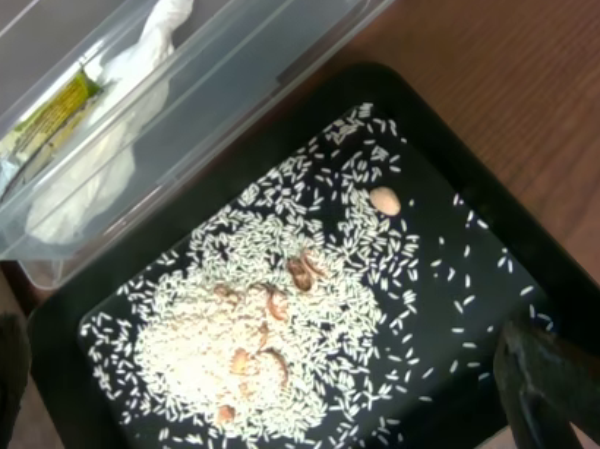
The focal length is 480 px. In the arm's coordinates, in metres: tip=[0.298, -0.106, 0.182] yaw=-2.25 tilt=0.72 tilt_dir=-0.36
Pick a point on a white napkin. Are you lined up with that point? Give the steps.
White napkin: at (109, 113)
Where the gripper would land if it went straight down: (346, 322)
Error right in the image ~ -0.097 m
Error up in the image ~ 0.098 m
Image right, in the arm's axes = (cos(yaw), sin(yaw)) = (cos(-2.25), sin(-2.25)) = (-0.628, -0.778)
Image up, in the arm's axes = (-sin(yaw), cos(yaw)) = (0.778, -0.628)
Move = error right * image right + error up * image up = -0.097 * (-0.628, -0.778) + 0.098 * (0.778, -0.628) = (0.137, 0.014) m
Goal = tip + move = (0.298, -0.106) + (0.137, 0.014) = (0.435, -0.092) m
Length of the move = sqrt(0.137**2 + 0.014**2) = 0.138 m
Lined up (within 0.02 m)? 0.138 >= 0.02, so no
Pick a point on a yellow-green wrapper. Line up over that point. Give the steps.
Yellow-green wrapper: at (12, 163)
Where the gripper would land if it went straight down: (346, 322)
Error right in the image ~ -0.166 m
Error up in the image ~ 0.083 m
Image right, in the arm's axes = (cos(yaw), sin(yaw)) = (cos(-2.25), sin(-2.25)) = (-0.628, -0.778)
Image up, in the arm's axes = (-sin(yaw), cos(yaw)) = (0.778, -0.628)
Move = error right * image right + error up * image up = -0.166 * (-0.628, -0.778) + 0.083 * (0.778, -0.628) = (0.169, 0.077) m
Goal = tip + move = (0.298, -0.106) + (0.169, 0.077) = (0.467, -0.029) m
Length of the move = sqrt(0.169**2 + 0.077**2) = 0.186 m
Lined up already (within 0.02 m)? 0.186 >= 0.02, so no
